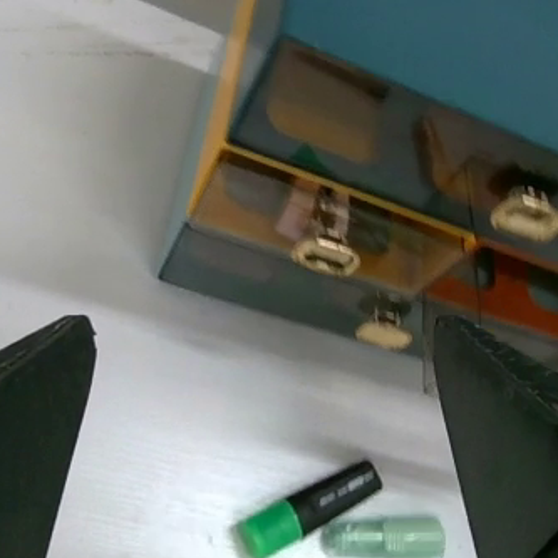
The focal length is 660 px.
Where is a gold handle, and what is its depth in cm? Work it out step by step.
Location: (527, 215)
Edge pixels: (515, 233), (548, 198)
Size in the image = sqrt((548 - 515)^2 + (233 - 198)^2) = 48 px
Real size ≈ 2.6 cm
Distance = focal length * real size / size in the image = 660 * 2.6 / 48 = 35.8 cm
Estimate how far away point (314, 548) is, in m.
0.41
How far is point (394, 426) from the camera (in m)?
0.48
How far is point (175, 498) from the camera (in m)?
0.40
